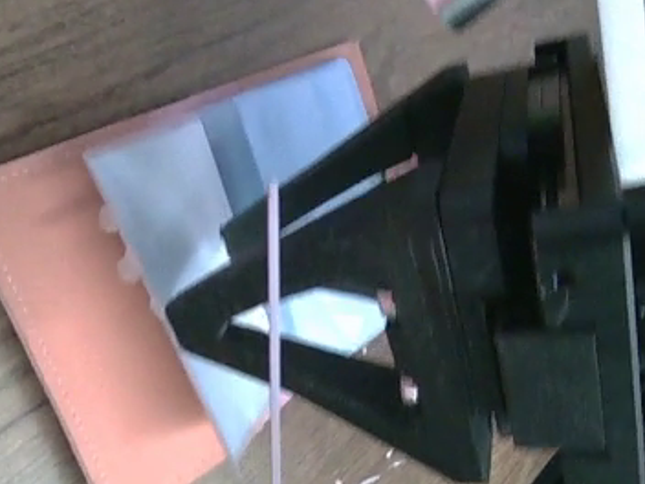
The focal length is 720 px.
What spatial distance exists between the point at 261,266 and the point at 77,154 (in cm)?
6.9

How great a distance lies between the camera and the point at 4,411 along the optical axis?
0.185 metres

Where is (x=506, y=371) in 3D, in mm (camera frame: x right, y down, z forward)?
(32, 22, 126)

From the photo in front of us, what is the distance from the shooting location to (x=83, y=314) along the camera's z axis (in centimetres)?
18.7

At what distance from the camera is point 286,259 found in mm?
145

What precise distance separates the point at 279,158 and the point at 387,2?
95 mm

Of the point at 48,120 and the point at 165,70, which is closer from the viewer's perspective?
the point at 48,120

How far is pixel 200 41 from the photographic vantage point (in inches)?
9.04

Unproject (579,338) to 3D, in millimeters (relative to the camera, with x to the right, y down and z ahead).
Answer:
(40, 15, 115)

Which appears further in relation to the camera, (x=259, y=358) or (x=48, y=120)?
(x=48, y=120)

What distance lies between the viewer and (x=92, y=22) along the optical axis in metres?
0.205

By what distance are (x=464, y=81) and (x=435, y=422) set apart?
0.079 metres

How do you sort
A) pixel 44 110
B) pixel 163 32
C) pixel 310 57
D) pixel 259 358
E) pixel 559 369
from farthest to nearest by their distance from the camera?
pixel 310 57 → pixel 163 32 → pixel 44 110 → pixel 259 358 → pixel 559 369

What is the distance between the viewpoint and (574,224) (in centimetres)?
10.8

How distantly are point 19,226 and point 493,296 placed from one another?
0.119 metres

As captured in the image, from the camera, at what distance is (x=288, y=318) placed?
8.86 inches

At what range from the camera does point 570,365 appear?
0.389ft

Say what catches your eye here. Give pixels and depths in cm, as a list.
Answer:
- card holder (54, 332): 18.1 cm
